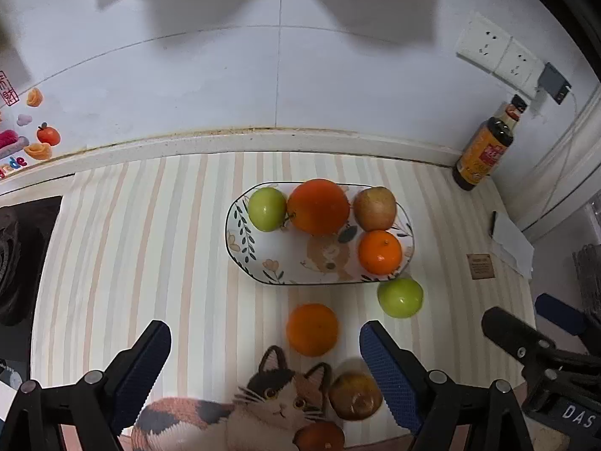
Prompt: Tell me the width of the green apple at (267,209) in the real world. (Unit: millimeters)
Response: 50

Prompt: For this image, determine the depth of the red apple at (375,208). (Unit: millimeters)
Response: 315

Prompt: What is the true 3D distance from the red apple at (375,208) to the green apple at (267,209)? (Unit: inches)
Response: 5.5

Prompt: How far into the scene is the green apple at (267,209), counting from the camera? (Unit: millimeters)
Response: 320

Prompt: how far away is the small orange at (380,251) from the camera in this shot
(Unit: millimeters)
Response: 298

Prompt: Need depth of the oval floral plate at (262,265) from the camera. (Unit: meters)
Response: 0.336

